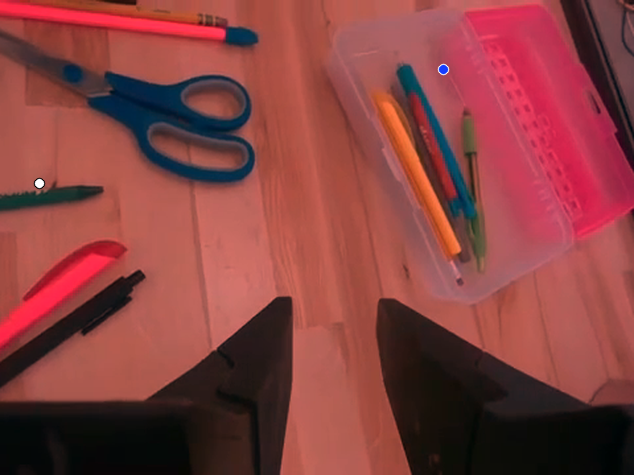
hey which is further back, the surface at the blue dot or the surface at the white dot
the surface at the blue dot
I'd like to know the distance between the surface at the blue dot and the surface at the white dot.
32.5 cm
